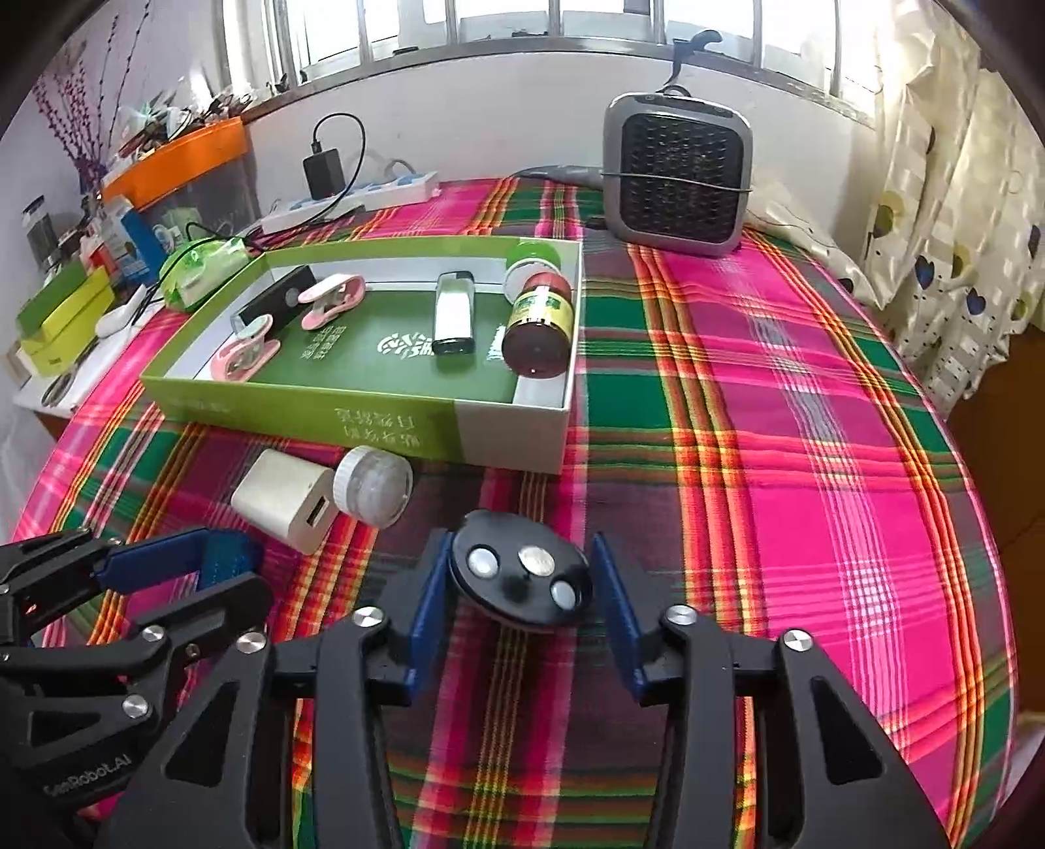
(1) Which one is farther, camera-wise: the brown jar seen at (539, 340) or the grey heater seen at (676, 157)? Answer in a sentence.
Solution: Comparing the grey heater seen at (676, 157) and the brown jar seen at (539, 340), the more distant object is the grey heater.
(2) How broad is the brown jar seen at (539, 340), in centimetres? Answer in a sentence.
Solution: The brown jar seen at (539, 340) is approximately 2.8 centimetres in width.
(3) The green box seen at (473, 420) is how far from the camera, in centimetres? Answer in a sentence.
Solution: From where the picture was taken, the green box seen at (473, 420) is about 13.3 centimetres away.
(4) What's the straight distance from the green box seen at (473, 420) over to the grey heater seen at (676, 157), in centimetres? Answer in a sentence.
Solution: The green box seen at (473, 420) and the grey heater seen at (676, 157) sit about 25.0 centimetres from each other.
